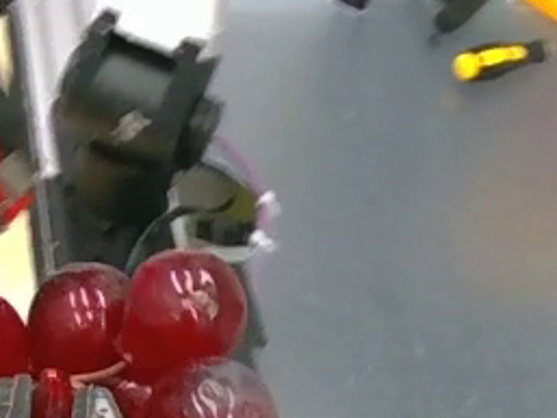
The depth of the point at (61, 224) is 57.8 cm.
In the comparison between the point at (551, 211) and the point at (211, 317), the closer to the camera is the point at (211, 317).
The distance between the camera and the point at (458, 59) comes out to 81.8 cm.
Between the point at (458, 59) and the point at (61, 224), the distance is 39.2 cm.
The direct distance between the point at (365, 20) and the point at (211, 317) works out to 73.5 cm.
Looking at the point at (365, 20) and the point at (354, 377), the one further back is the point at (365, 20).
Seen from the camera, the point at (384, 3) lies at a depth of 88.0 cm.
